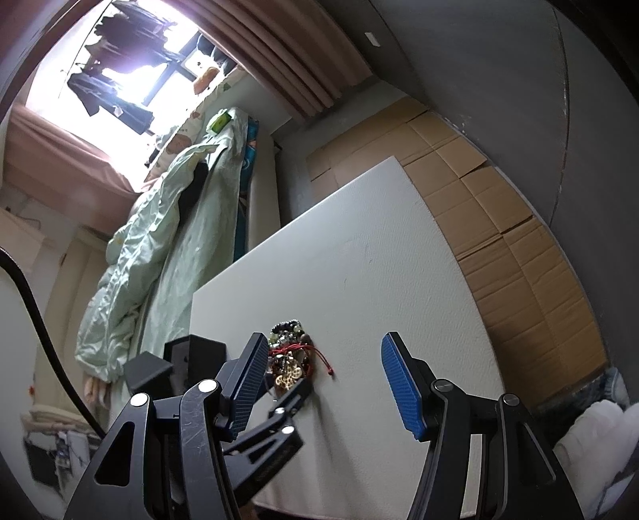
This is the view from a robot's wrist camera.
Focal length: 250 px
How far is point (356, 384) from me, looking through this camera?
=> Approximately 195 millimeters.
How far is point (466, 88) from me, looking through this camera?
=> Approximately 451 millimeters.
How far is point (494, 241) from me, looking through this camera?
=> Approximately 543 millimeters.
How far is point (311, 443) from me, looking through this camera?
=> Approximately 194 millimeters.
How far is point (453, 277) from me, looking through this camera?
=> Approximately 175 millimeters.
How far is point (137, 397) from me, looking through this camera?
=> Approximately 61 millimeters.
